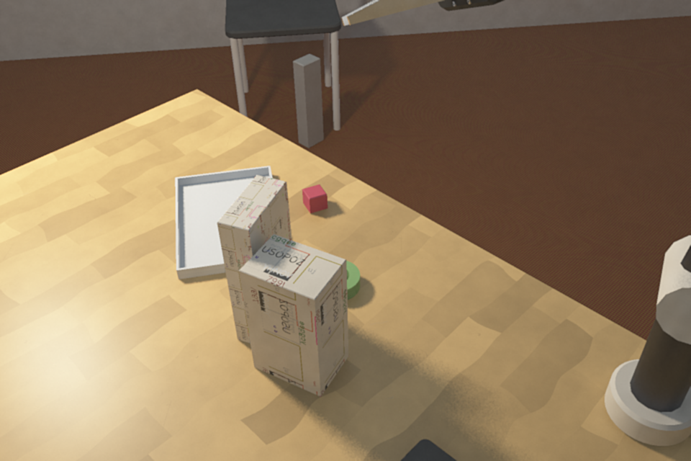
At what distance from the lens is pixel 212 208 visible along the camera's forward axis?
102.3 centimetres

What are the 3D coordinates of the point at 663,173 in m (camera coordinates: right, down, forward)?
(1.203, -0.214, 2.610)

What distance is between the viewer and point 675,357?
0.651 meters

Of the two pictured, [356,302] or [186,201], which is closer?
[356,302]

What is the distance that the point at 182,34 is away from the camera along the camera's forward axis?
3456 mm

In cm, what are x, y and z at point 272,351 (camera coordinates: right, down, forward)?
(-8.0, 13.3, 75.9)

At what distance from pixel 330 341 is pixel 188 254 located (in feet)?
0.980

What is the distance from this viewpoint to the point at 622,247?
90.41 inches

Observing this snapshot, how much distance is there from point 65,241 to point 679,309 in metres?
0.785

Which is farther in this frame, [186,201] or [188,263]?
[186,201]

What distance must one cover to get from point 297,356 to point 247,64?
2817 millimetres

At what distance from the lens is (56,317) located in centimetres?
86.4

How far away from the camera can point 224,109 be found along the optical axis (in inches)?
49.25

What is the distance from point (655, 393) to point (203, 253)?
581 millimetres

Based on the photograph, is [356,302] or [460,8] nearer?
[460,8]

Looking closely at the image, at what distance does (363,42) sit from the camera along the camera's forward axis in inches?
138.96

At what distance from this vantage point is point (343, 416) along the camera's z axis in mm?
745

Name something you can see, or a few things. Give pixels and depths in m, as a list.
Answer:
- box [296,312]: 0.693 m
